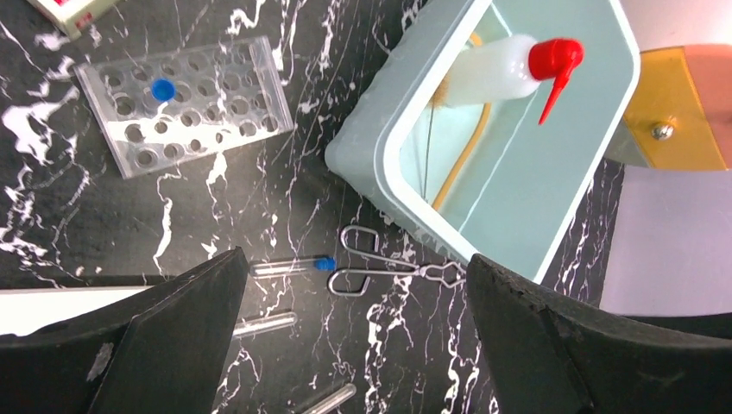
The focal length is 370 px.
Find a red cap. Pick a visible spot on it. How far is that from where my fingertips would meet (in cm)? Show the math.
Where the fingertips would meet: pixel (353, 255), depth ~ 14.9 cm
Red cap: pixel (558, 53), depth ~ 31.3 cm
Forward = object depth - fingertip depth = 31.3 - 14.9 = 16.4 cm
Right of the fingertips ~ 17.1 cm
Down from the fingertips ~ -15.1 cm
Straight-line distance = sqrt(forward**2 + right**2 + down**2) = sqrt(16.4**2 + 17.1**2 + (-15.1)**2) = 28.1 cm
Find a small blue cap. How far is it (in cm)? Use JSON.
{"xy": [163, 88], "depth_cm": 22.0}
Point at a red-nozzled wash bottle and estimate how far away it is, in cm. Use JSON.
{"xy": [499, 71], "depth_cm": 35.2}
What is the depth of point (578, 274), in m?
0.654
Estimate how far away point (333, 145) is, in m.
0.343
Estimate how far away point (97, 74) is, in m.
0.239
